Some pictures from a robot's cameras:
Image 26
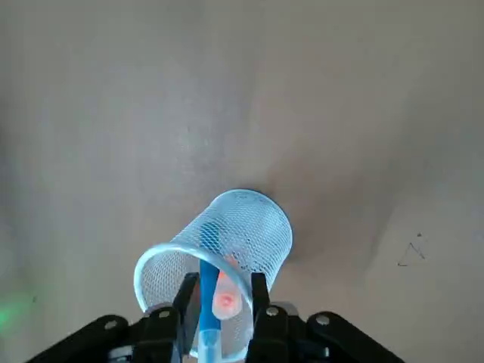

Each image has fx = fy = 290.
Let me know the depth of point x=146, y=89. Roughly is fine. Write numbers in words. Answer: Twenty-five centimetres
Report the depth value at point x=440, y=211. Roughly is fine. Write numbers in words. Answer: Twenty centimetres
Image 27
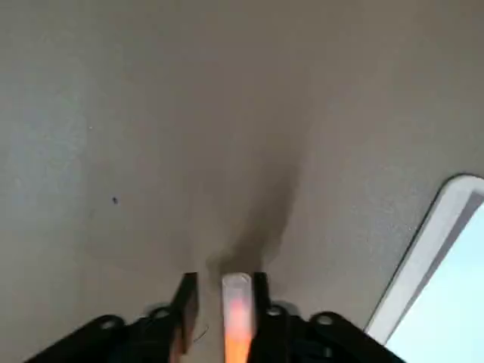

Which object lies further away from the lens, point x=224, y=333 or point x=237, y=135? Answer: Point x=224, y=333
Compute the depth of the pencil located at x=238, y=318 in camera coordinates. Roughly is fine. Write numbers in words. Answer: Seventeen centimetres
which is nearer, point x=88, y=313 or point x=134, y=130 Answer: Point x=134, y=130
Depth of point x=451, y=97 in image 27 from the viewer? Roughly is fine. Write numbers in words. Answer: Twelve centimetres
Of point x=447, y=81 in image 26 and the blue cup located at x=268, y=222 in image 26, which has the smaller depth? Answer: Point x=447, y=81 in image 26
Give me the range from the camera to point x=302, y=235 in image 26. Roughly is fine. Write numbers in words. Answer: Twenty-five centimetres
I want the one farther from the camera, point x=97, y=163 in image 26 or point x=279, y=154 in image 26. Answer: Point x=97, y=163 in image 26
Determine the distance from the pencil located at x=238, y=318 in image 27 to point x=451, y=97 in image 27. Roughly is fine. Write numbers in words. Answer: Fifteen centimetres
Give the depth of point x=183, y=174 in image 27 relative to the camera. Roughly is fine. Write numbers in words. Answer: Fifteen centimetres
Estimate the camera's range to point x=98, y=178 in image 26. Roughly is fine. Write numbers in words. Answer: Thirty-two centimetres
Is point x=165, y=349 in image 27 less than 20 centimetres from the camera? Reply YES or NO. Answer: YES
